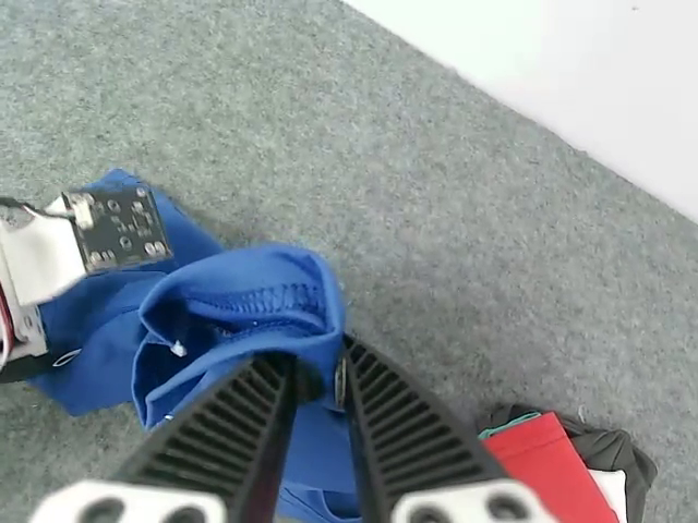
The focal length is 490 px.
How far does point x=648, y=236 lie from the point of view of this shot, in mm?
Its depth is about 447 mm.
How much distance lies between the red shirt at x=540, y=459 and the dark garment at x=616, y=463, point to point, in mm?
Somewhere around 93 mm.
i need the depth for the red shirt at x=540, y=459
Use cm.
Roughly 30 cm.
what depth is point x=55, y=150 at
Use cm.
It's roughly 35 cm from the lens.
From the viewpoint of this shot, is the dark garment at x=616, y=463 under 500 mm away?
Yep.
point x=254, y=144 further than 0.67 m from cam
Nope.
